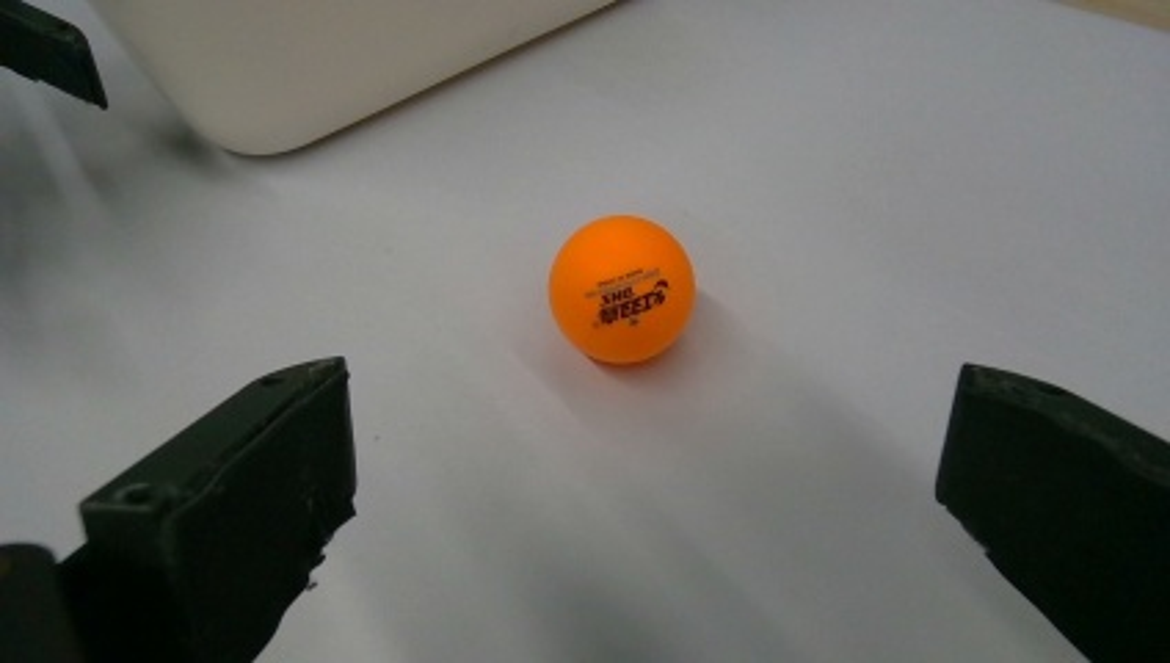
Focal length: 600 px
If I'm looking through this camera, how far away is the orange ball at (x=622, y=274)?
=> 14.8 centimetres
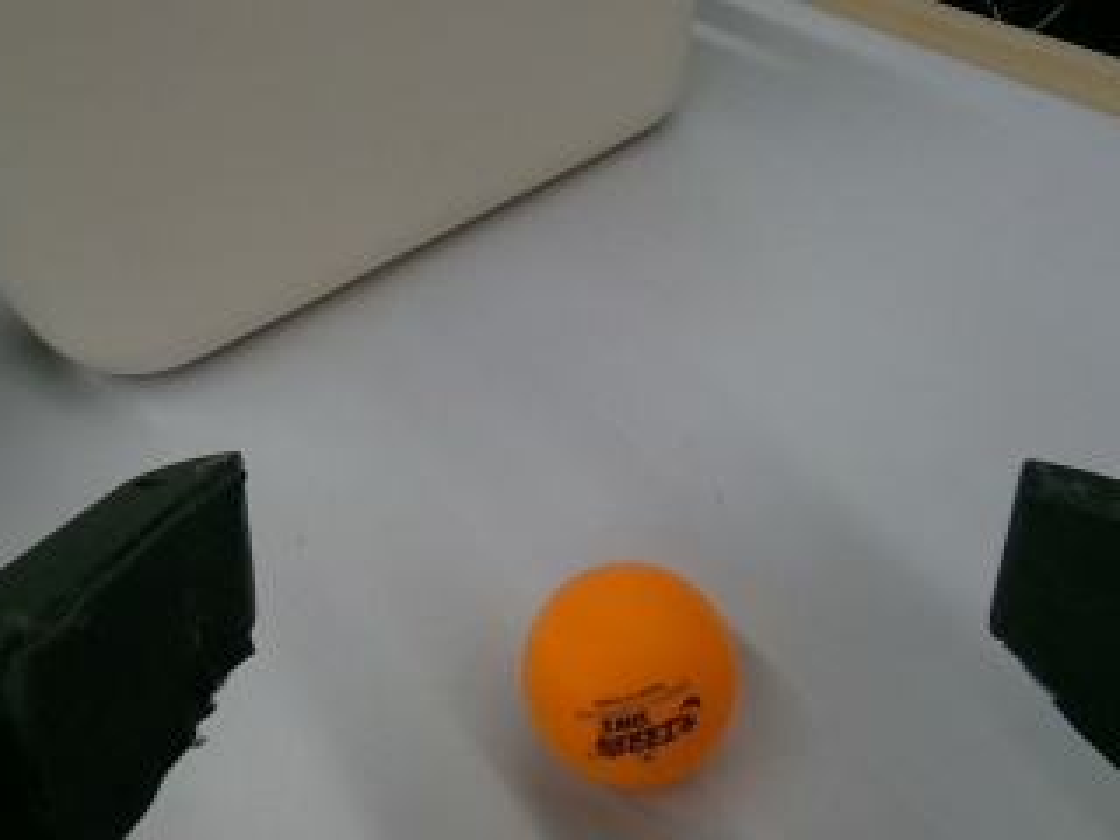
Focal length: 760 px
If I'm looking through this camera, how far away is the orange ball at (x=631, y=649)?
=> 12.9 centimetres
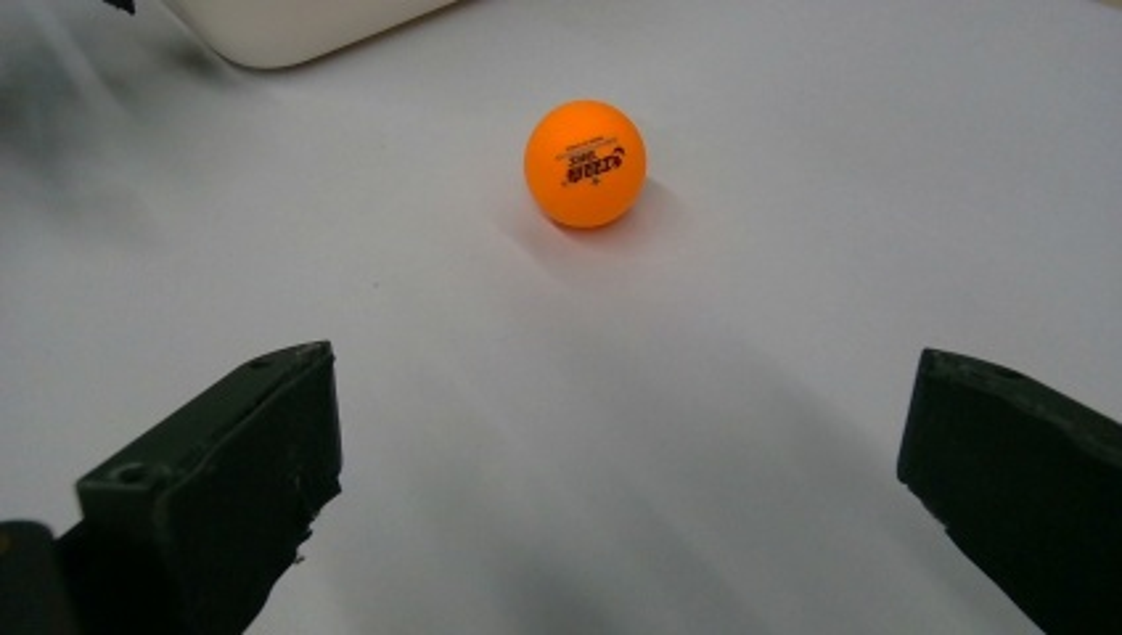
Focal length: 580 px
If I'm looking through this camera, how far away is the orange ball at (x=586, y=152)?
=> 17.2 centimetres
